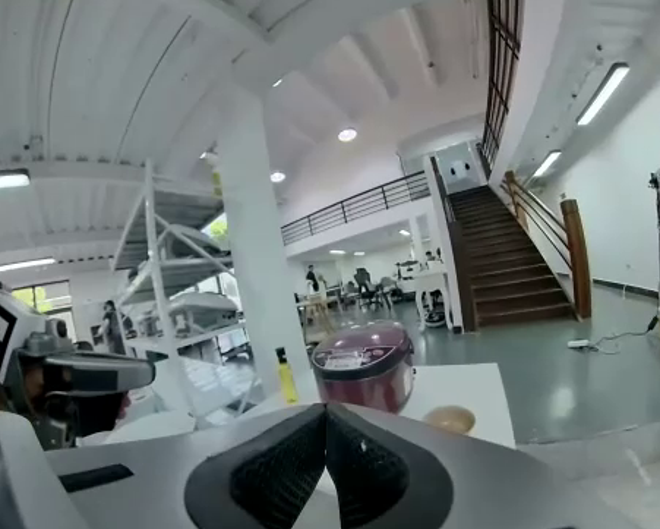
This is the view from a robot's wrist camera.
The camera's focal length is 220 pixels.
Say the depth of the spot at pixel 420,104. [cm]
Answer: 615.6
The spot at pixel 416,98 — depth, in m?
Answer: 6.161
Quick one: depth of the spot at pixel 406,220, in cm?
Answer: 658.0
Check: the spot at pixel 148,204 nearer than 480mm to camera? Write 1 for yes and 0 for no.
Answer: 0
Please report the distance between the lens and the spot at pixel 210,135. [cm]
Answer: 166.9
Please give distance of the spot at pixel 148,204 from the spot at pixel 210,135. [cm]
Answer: 109.0
